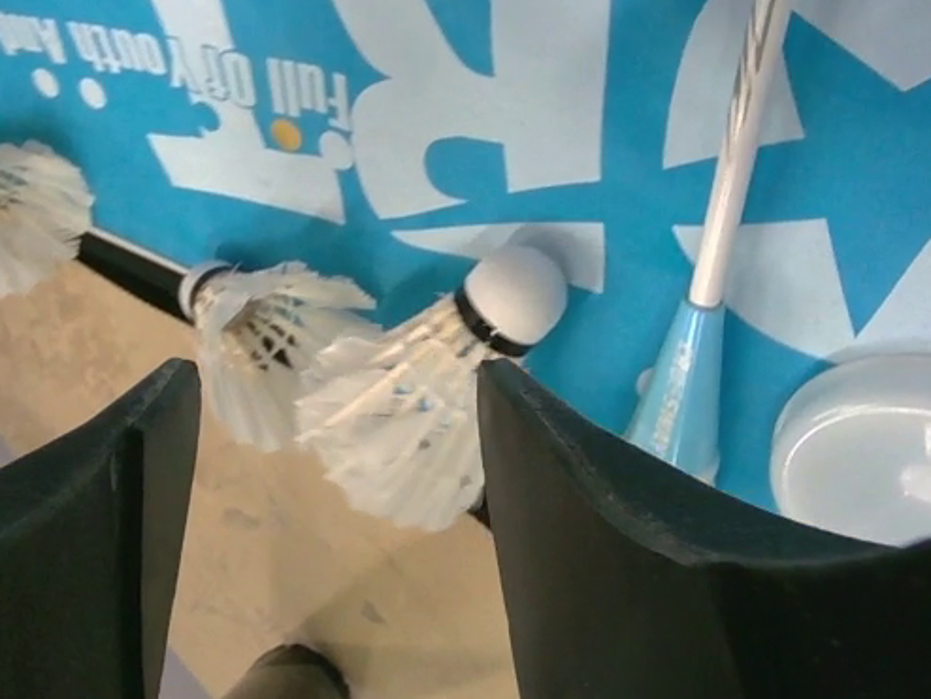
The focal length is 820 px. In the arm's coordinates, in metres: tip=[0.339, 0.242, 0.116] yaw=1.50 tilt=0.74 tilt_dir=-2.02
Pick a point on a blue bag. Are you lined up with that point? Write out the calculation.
Blue bag: at (440, 53)
Going straight down, the gripper lands at: (577, 186)
Gap right in the picture ≈ -0.041 m
Gap up in the picture ≈ 0.026 m
Picture right, in the arm's axes = (cos(yaw), sin(yaw)) = (cos(1.50), sin(1.50)) = (0.071, 0.997)
Picture up, in the arm's axes = (-sin(yaw), cos(yaw)) = (-0.997, 0.071)
Move = gap right * picture right + gap up * picture up = -0.041 * (0.071, 0.997) + 0.026 * (-0.997, 0.071) = (-0.029, -0.039) m
Target = tip + move = (0.339, 0.242) + (-0.029, -0.039) = (0.310, 0.203) m
Length of the move = sqrt((-0.029)^2 + (-0.039)^2) = 0.049 m
Lined up (within 0.02 m)? 0.049 >= 0.02, so no
